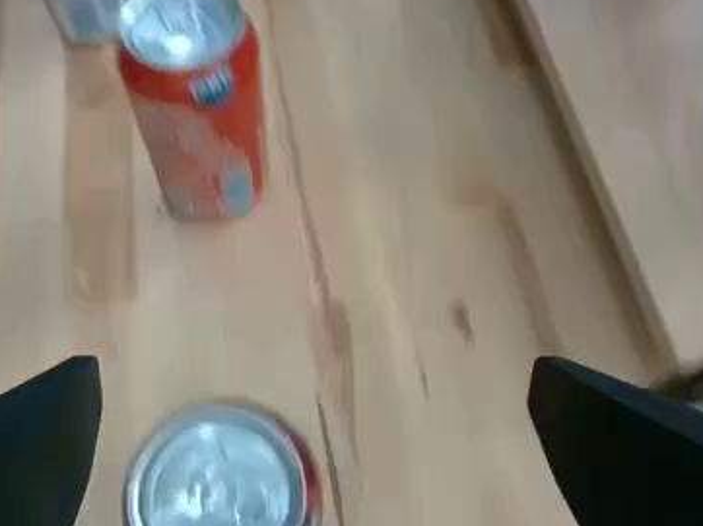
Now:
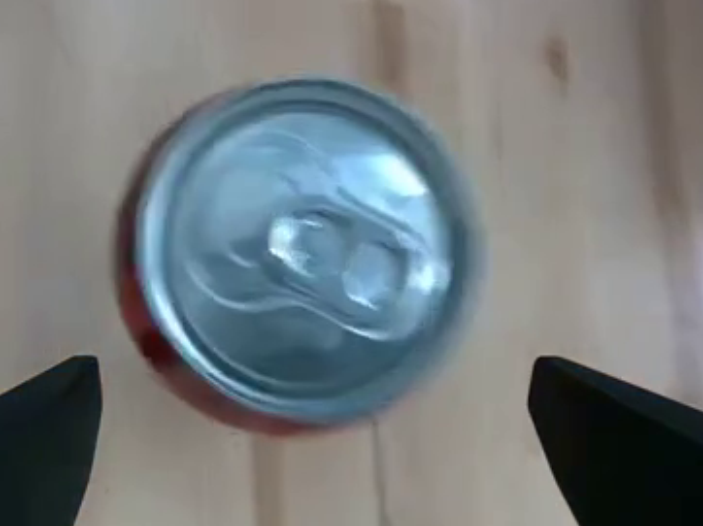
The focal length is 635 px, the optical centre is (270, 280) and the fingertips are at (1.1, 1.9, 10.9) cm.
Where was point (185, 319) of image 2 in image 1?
out of view
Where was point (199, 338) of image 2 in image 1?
out of view
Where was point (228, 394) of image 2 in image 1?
out of view
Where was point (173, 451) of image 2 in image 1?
out of view
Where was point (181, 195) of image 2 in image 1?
[152, 475]
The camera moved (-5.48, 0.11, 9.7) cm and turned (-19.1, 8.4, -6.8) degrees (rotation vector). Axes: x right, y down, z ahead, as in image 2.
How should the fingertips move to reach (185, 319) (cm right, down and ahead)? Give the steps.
Match in image 1: out of view, so can't triangulate
Depth ≈ 9.6 cm
Right of the camera = (x − centre x) × depth ÷ focal length = (185 − 270) × 9.6 ÷ 635 = -1.3 cm
Down from the camera = (y − centre y) × depth ÷ focal length = (319 − 280) × 9.6 ÷ 635 = 0.6 cm
From the fingertips = (right, down, depth) − fingertips = (-1.3, 0.6, 9.6) − (1.1, 1.9, 10.9) = (-2.4, -1.3, -1.3) cm
Between the fingers? maybe
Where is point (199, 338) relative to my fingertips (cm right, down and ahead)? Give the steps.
Match in image 1: out of view, so can't triangulate
Depth ≈ 9.6 cm
Right of the camera = (x − centre x) × depth ÷ focal length = (199 − 270) × 9.6 ÷ 635 = -1.1 cm
Down from the camera = (y − centre y) × depth ÷ focal length = (338 − 280) × 9.6 ÷ 635 = 0.9 cm
From the fingertips = (right, down, depth) − fingertips = (-1.1, 0.9, 9.6) − (1.1, 1.9, 10.9) = (-2.2, -1.0, -1.3) cm
Between the fingers? maybe
